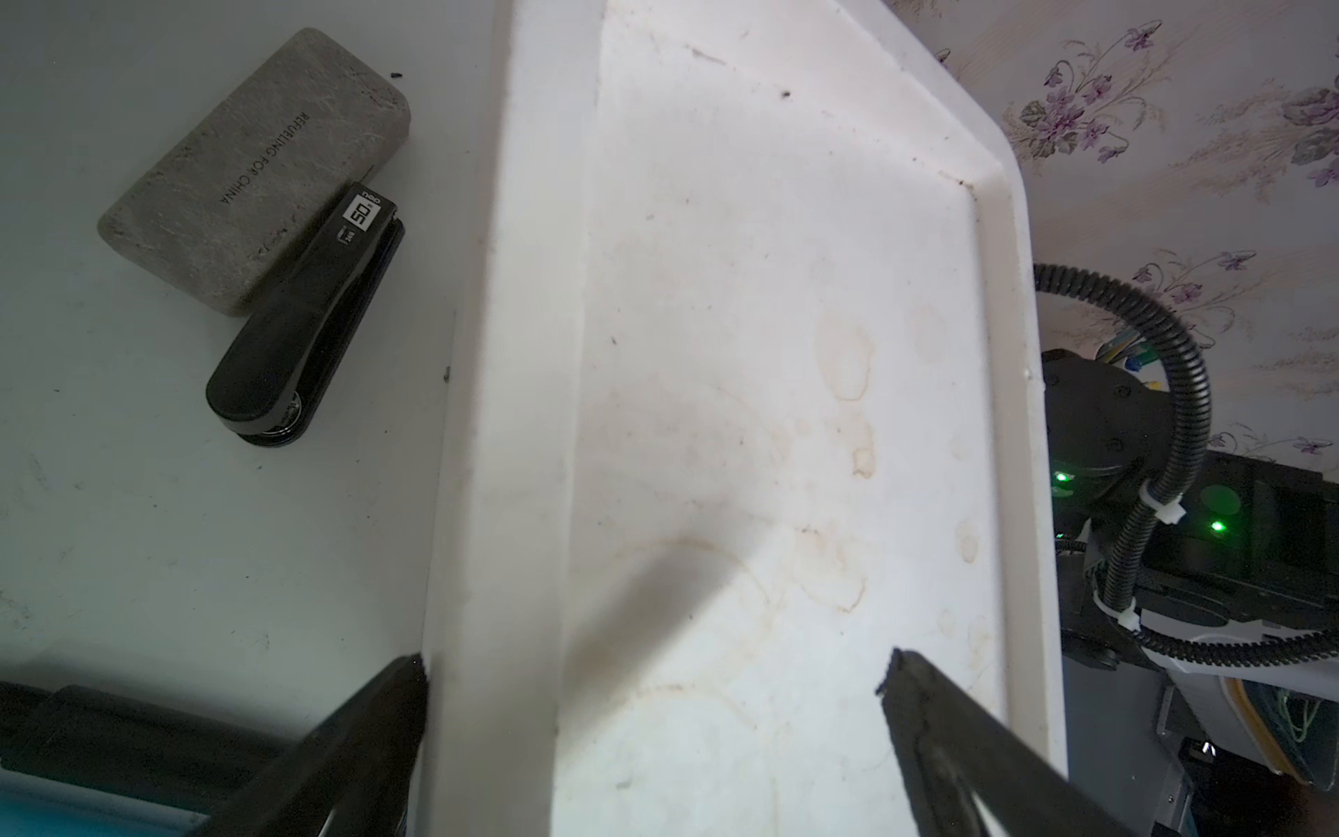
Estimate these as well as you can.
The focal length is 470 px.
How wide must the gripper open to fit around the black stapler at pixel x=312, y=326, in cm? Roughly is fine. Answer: 5 centimeters.
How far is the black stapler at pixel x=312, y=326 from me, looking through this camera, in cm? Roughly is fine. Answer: 25 centimeters.
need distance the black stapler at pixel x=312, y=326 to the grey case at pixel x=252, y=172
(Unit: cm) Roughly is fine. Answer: 9 centimeters.
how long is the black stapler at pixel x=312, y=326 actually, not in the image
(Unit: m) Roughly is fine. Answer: 0.15 meters.
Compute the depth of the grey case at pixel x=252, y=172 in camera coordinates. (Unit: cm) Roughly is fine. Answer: 26 centimeters.
